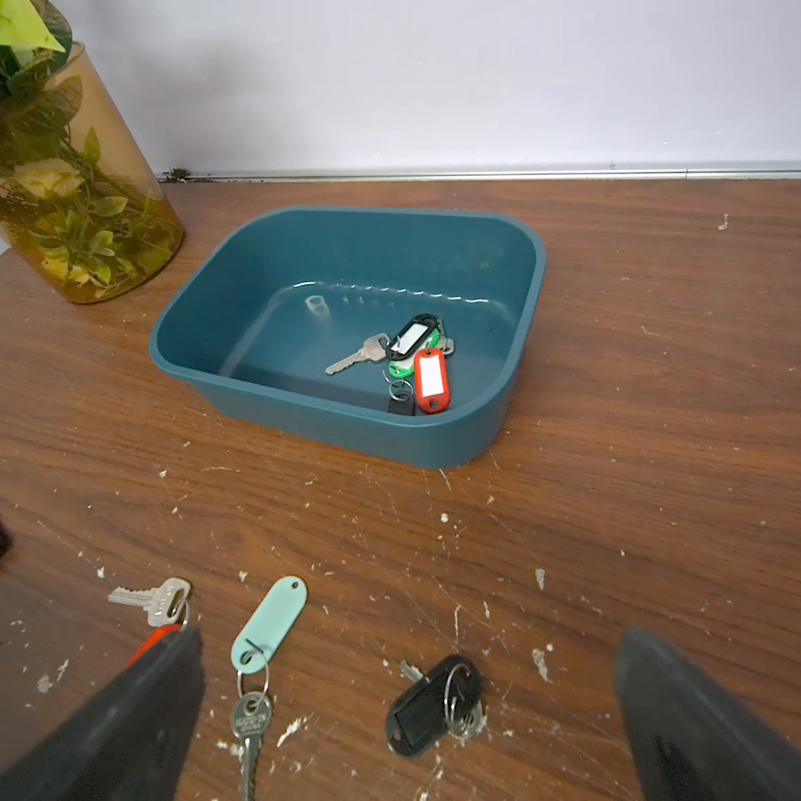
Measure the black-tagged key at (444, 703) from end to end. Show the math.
Real size ≈ 5.0 cm
Opposite edges: (388, 741), (481, 679)
Size in pixels = sqrt((481 - 388)^2 + (741 - 679)^2) = 112 px
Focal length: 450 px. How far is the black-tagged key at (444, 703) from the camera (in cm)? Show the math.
Depth = focal length * real size / size in pixels = 450 * 5.0 / 112 = 20.1 cm
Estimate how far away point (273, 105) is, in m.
0.506
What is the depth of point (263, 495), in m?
0.302
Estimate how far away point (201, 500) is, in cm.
31.2
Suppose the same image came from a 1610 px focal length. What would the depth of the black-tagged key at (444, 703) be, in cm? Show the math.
Depth = focal length * real size / size in pixels = 1610 * 5.0 / 112 = 71.9 cm
